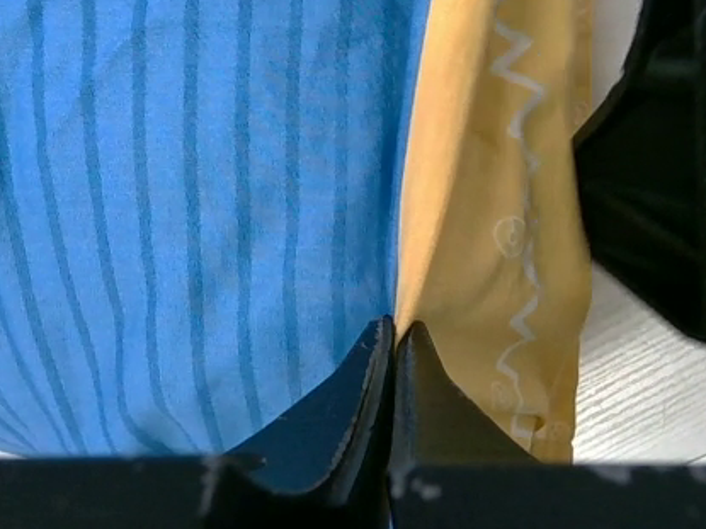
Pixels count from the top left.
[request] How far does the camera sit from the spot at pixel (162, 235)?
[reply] Somewhere near 20.5cm.
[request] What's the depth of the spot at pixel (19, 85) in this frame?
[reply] Looks like 19.1cm.
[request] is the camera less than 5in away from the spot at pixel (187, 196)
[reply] No
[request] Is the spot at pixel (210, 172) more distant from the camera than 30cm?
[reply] No
